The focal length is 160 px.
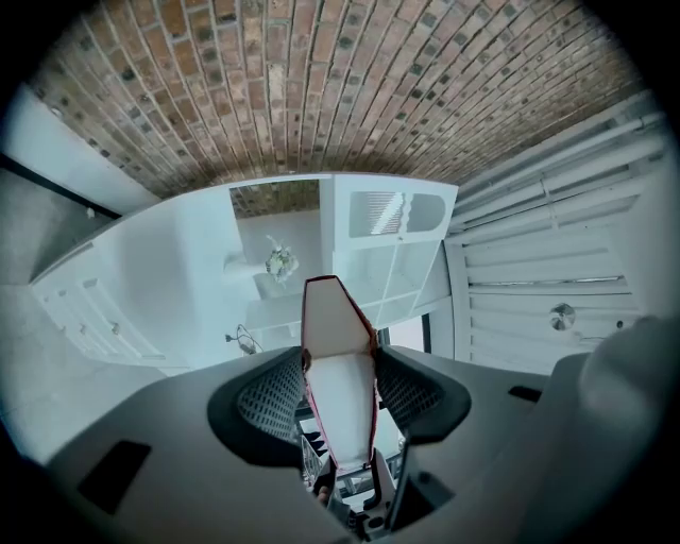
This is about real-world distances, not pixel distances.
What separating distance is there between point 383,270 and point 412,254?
0.319 meters

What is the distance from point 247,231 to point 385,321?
4.433 ft

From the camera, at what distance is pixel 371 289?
108.3cm

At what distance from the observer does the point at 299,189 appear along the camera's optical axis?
987 millimetres

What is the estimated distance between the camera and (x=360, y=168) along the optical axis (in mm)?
853

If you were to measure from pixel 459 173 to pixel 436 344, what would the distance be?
211.3 centimetres

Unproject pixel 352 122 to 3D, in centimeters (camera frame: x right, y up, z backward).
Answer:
(4.6, 60.3, -52.4)

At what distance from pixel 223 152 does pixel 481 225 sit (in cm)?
179.8

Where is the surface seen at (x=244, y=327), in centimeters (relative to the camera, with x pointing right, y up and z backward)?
(-53.3, -32.7, -78.6)

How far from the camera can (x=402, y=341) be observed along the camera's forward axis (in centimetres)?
202.5

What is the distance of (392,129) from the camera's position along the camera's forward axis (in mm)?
571

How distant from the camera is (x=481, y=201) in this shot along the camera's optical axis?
3.458 feet

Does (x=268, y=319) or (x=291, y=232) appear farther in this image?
(x=291, y=232)

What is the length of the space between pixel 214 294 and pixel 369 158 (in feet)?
3.284

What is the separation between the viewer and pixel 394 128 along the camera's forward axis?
1.849 feet

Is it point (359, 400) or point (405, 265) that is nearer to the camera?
point (359, 400)

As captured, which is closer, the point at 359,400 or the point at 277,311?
the point at 359,400

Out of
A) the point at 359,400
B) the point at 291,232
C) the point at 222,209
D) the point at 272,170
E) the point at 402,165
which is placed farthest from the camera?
the point at 291,232

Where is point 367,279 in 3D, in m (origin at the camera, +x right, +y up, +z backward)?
(0.191, -0.080, -1.160)

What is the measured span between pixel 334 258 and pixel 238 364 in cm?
65.1

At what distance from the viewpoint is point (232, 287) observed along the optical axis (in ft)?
2.378

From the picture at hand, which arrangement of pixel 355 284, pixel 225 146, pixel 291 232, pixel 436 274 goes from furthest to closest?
1. pixel 436 274
2. pixel 291 232
3. pixel 355 284
4. pixel 225 146

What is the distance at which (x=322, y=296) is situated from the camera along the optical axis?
0.416 feet
